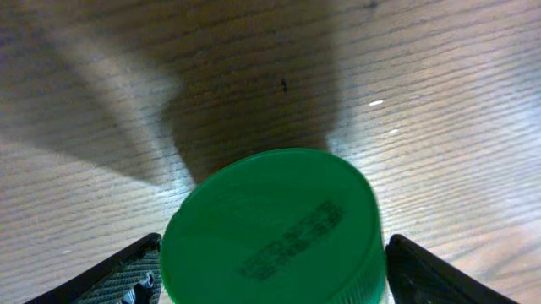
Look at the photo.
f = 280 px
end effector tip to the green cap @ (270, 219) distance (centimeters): 1.9
